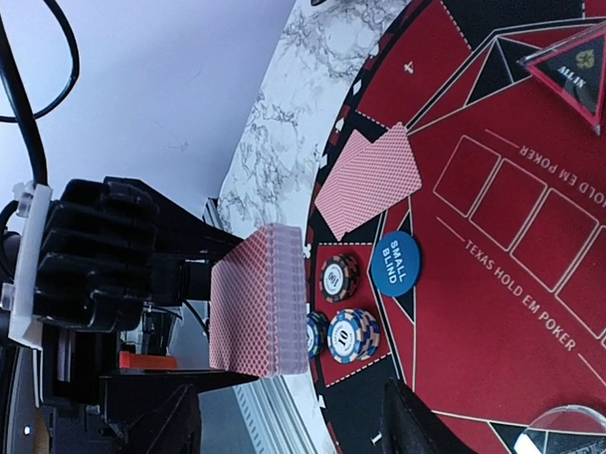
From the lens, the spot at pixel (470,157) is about 20.6cm away.
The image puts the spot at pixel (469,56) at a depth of 20.9cm.
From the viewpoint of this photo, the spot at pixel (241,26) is 52.7cm away.
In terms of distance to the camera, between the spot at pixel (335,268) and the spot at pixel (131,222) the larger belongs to the spot at pixel (335,268).
